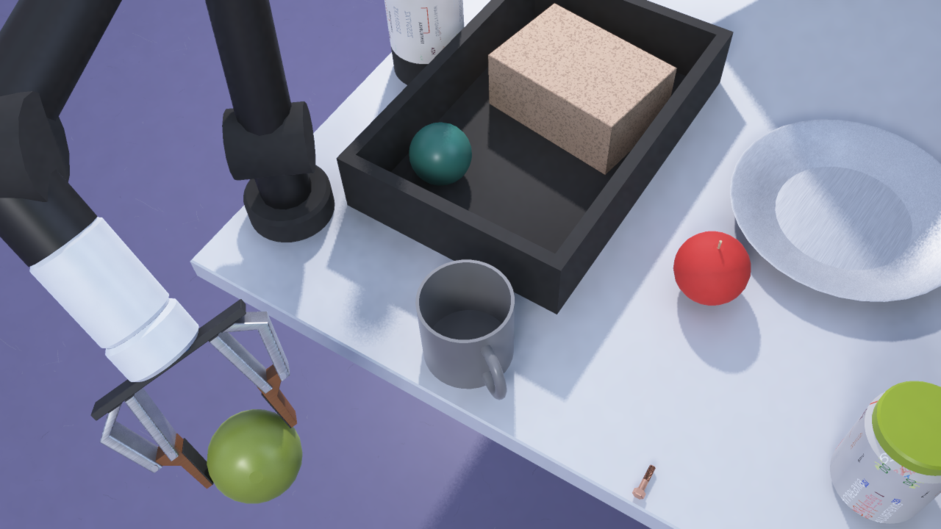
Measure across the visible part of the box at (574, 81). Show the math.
Real size ≈ 13.4 cm
Endpoints: (542, 135), (606, 31)
Apparent size = √((606 − 542)² + (135 − 31)²) = 122 px
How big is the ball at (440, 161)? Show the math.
Real size ≈ 6.5 cm
Endpoints: (440, 122), (440, 185)
Apparent size = 185 − 122 = 63 px
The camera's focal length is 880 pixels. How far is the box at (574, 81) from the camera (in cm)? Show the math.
Depth = focal length × real size / apparent size = 880 × 13.4 / 122 = 96.7 cm
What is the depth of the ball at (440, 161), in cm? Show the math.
Depth = focal length × real size / apparent size = 880 × 6.5 / 63 = 90.8 cm
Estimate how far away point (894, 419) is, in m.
0.655
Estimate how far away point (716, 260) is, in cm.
80.5
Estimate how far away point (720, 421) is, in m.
0.783
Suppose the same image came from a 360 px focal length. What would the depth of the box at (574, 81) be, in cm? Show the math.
Depth = focal length × real size / apparent size = 360 × 13.4 / 122 = 39.5 cm
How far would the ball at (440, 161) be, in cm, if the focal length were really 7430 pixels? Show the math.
Depth = focal length × real size / apparent size = 7430 × 6.5 / 63 = 766.6 cm
